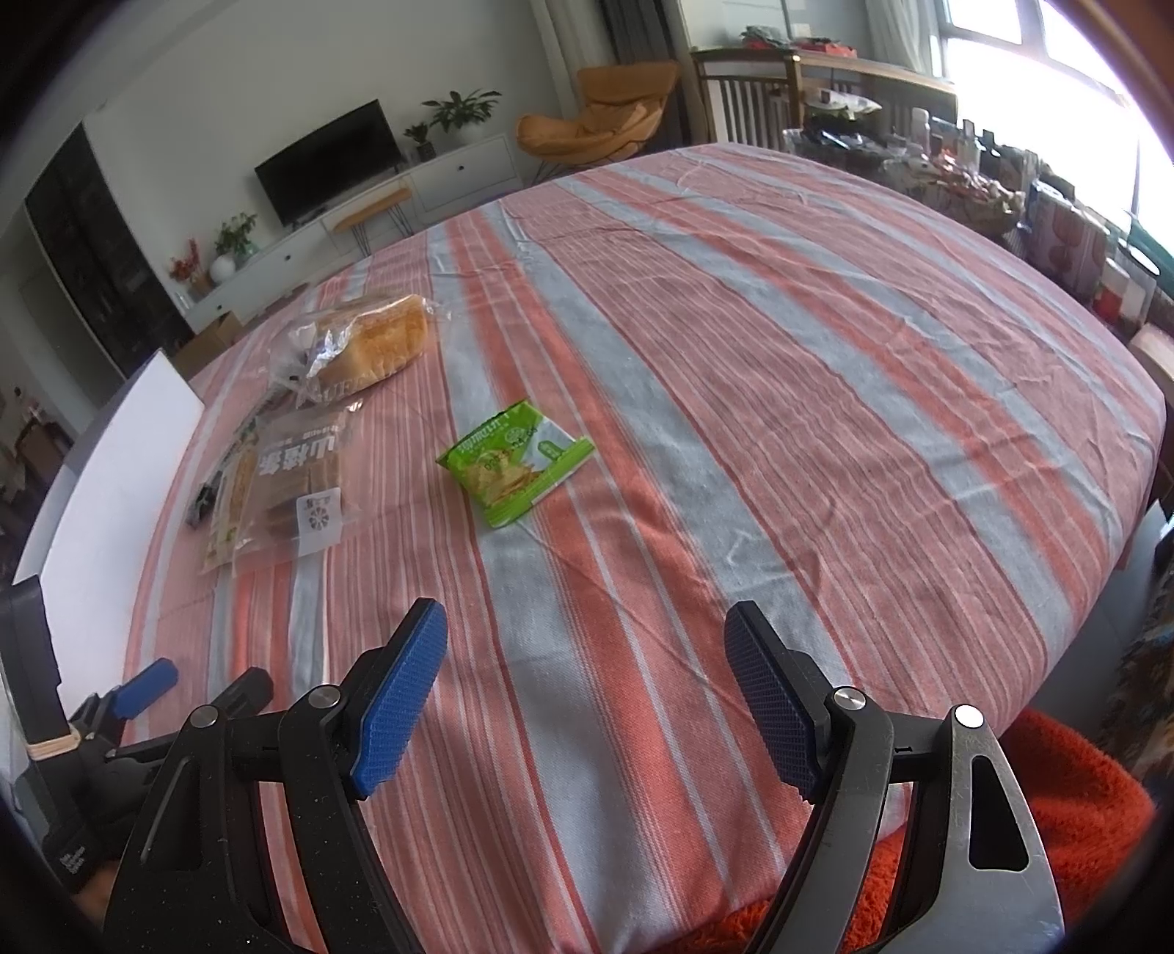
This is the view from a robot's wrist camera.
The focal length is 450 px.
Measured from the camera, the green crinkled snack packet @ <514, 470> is 7.9 in away.
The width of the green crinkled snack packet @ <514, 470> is 2.1 in.
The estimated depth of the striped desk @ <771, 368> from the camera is 8.5 in.
